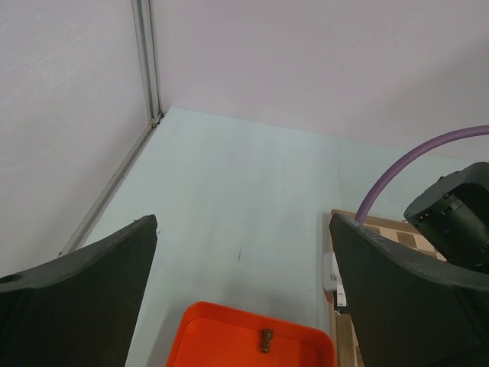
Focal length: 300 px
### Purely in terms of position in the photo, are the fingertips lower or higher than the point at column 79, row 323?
Higher

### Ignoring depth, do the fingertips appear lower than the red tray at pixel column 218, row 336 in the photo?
No

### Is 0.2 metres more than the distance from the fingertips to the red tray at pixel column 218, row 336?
No

